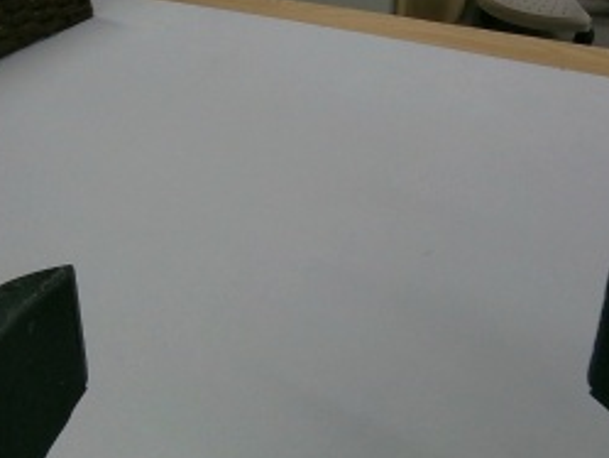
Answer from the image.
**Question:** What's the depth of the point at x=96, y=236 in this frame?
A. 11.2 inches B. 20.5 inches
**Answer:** A.

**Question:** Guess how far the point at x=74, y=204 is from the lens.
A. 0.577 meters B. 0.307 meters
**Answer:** B.

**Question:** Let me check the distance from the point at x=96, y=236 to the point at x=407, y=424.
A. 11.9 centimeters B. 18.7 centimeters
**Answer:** B.

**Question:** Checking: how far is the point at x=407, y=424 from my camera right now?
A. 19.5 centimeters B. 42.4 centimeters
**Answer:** A.

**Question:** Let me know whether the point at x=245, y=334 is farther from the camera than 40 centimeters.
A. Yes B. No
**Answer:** B.

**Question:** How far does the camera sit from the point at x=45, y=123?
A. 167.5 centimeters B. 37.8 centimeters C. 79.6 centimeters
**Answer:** B.

